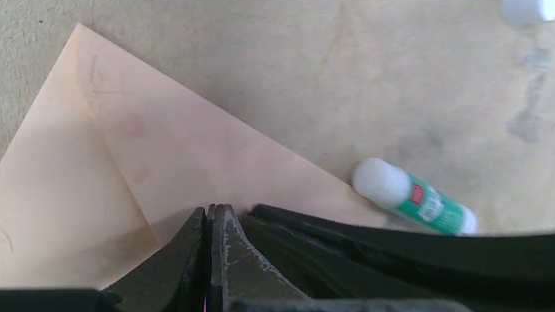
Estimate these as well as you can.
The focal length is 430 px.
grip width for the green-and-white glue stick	2cm
